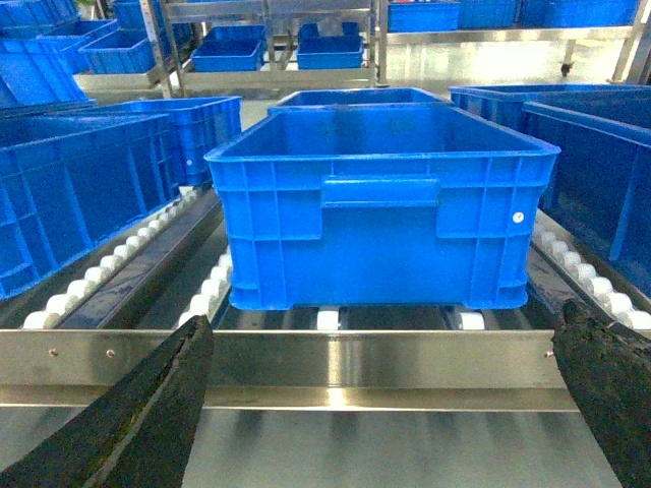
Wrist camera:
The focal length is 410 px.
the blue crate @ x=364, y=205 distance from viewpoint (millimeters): 356
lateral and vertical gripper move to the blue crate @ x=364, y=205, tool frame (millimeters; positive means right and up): [14, -73]
